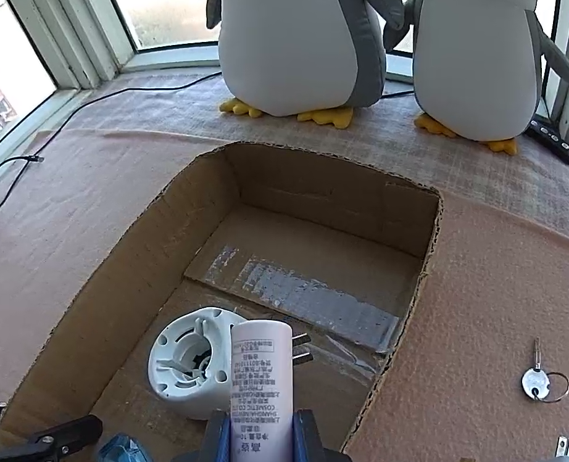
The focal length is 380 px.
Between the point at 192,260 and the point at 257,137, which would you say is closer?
the point at 192,260

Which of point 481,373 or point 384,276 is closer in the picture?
point 481,373

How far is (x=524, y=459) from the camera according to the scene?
0.16 meters

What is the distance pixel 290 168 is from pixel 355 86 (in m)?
0.15

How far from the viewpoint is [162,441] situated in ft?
0.63

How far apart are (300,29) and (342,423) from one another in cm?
32.7

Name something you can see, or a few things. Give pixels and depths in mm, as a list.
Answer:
- cardboard box (233, 290): 254 mm
- pink tube (260, 401): 105 mm

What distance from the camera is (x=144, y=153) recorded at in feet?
1.34

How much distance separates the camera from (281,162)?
264 millimetres

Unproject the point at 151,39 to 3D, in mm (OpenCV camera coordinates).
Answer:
(-223, -357, 596)

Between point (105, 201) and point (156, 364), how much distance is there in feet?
0.78

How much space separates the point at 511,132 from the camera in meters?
0.31

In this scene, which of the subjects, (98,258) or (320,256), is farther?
(98,258)

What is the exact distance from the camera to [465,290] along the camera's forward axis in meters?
0.24

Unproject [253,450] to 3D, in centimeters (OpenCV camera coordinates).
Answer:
(-0.9, 6.4, 9.8)

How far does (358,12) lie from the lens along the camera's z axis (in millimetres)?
315

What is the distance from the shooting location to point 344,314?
231mm

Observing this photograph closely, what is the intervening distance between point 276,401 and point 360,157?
27.4 cm
